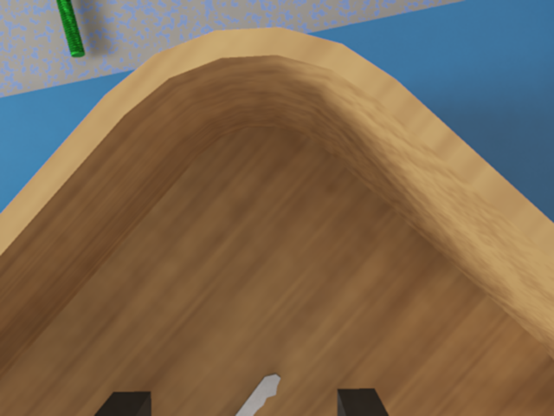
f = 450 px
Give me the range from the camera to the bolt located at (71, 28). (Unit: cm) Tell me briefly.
15.5 centimeters or so.

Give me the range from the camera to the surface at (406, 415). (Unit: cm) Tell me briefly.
16.1 centimeters or so.

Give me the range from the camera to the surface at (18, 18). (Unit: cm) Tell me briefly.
16.1 centimeters or so.

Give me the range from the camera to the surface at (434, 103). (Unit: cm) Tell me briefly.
16.1 centimeters or so.

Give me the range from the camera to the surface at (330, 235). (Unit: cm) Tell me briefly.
15.9 centimeters or so.

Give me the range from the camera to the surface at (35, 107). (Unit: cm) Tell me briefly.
16.0 centimeters or so.

